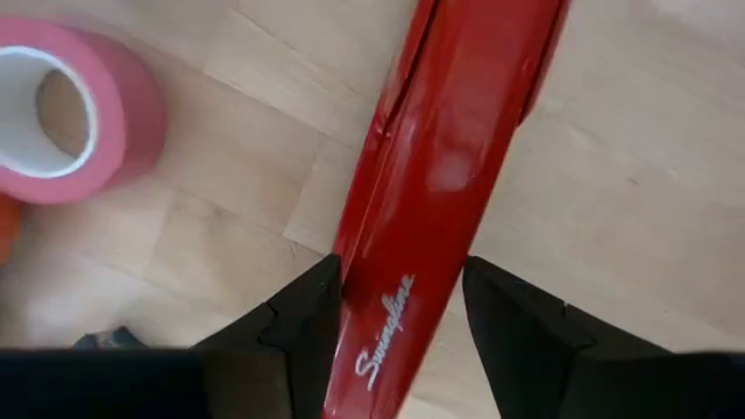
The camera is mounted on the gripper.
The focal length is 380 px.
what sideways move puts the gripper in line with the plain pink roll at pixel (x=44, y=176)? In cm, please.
About 12.3 centimetres left.
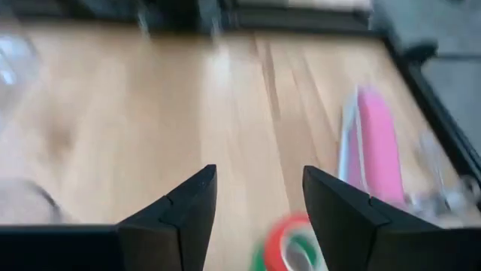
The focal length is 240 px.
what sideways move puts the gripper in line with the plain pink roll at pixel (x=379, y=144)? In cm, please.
About 12.9 centimetres right.
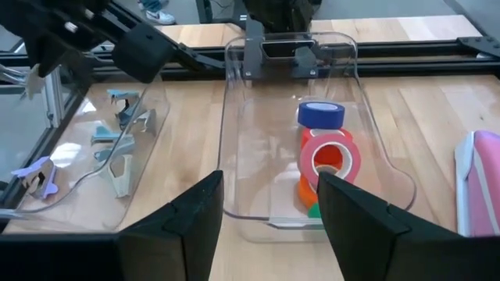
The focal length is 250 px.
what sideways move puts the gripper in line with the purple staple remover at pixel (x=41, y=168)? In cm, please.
About 27.8 centimetres left.
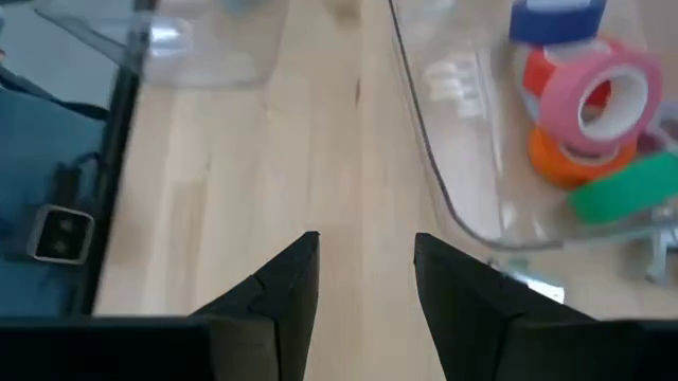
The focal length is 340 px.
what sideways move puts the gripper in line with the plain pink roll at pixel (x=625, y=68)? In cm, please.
About 15.7 centimetres right.
